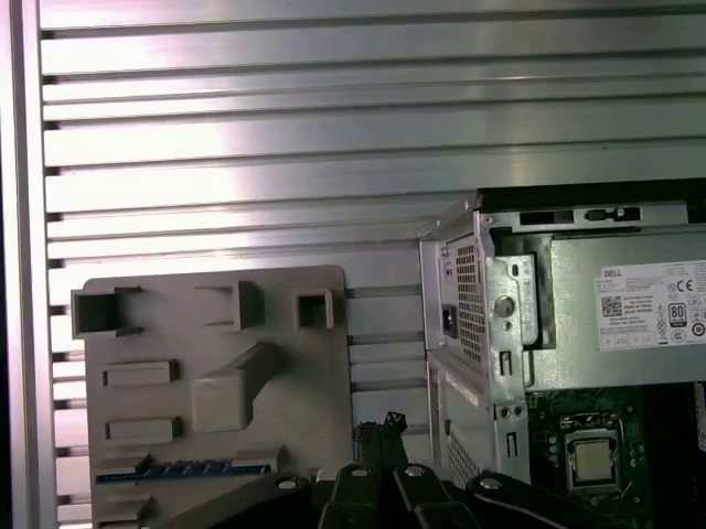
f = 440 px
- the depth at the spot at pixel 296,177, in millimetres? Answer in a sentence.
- The spot at pixel 296,177 appears at a camera distance of 374 millimetres.
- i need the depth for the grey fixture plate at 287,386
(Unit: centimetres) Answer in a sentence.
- Along the camera's viewing axis, the grey fixture plate at 287,386 is 36.3 centimetres out.
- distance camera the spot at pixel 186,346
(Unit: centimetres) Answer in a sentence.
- The spot at pixel 186,346 appears at a camera distance of 36.1 centimetres.
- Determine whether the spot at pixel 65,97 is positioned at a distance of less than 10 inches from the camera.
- Nope
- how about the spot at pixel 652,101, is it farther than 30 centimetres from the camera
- Yep
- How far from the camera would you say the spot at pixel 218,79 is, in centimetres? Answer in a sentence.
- The distance from the camera to the spot at pixel 218,79 is 37.6 centimetres.
